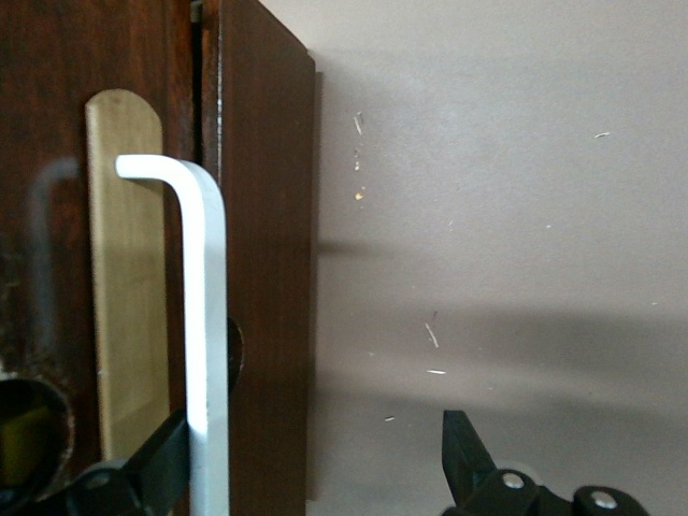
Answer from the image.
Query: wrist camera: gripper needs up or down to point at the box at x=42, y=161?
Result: Up
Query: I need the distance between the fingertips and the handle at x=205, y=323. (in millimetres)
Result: Approximately 66 mm
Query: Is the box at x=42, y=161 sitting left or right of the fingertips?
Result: Left
